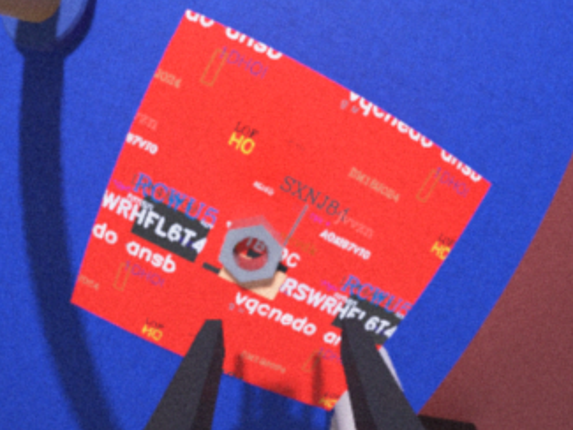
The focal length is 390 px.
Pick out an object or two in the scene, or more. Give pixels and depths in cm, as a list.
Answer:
- nut (251, 265): 22.3 cm
- box (282, 168): 21.6 cm

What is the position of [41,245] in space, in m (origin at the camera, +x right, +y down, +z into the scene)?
(-0.236, 0.028, 0.323)

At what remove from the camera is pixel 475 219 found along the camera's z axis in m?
0.335

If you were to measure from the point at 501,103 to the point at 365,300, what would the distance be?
21.9 centimetres

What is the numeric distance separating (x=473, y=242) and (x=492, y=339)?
1.444 m

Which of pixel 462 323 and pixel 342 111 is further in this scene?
pixel 462 323

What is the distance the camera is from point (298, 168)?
0.217 metres

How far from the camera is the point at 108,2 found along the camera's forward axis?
263mm

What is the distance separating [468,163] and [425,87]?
3.06 inches

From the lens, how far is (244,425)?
399 millimetres

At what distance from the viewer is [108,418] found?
393mm

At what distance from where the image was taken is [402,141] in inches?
8.44

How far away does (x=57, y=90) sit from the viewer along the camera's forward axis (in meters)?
0.282

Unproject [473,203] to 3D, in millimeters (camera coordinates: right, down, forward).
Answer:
(119, -8, 228)

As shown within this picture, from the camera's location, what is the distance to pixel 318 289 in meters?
0.240

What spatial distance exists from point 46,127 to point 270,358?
0.269 metres
